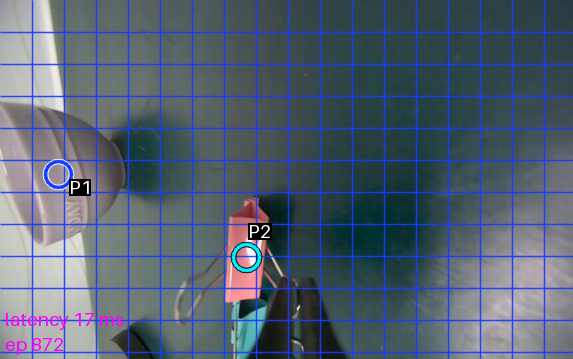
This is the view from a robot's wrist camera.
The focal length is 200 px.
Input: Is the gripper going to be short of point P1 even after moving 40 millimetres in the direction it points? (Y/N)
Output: Y
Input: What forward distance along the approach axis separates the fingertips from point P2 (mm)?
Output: 20 millimetres
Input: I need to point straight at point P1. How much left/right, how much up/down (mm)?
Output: 187 millimetres left; 18 millimetres up
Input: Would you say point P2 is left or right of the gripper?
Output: left
